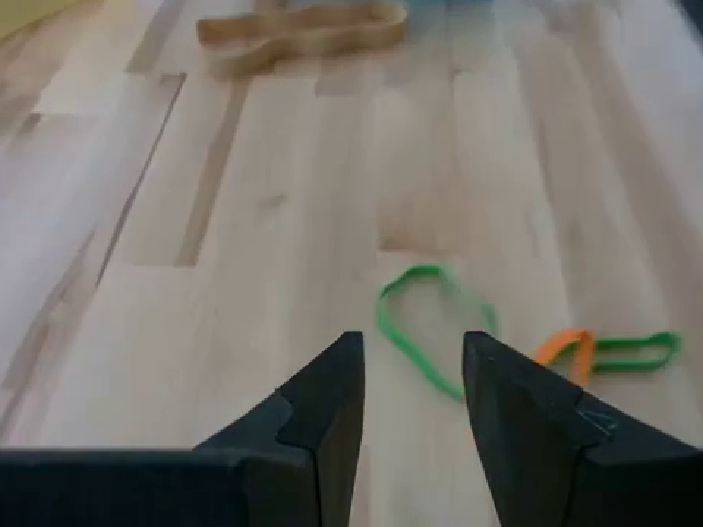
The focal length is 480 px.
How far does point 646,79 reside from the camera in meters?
0.312

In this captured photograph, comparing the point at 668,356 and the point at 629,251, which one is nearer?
the point at 668,356

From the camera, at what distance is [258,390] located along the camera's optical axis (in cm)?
19.6

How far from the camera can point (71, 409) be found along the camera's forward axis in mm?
193

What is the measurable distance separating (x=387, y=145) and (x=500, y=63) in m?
0.117

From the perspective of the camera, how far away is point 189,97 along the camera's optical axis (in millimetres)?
307

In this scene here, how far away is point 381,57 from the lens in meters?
0.329

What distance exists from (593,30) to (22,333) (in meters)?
0.411

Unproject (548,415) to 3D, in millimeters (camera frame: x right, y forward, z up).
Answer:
(28, 66, -22)

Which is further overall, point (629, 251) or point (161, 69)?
point (161, 69)

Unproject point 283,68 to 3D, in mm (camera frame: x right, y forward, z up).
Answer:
(-46, 324, 132)

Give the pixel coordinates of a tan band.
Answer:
(302,31)

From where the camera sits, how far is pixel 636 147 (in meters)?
0.274

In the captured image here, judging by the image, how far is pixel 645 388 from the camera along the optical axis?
190mm

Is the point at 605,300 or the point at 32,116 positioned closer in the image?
the point at 605,300

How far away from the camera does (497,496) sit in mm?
84

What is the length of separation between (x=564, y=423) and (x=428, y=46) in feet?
1.076

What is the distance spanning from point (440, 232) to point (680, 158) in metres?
0.156
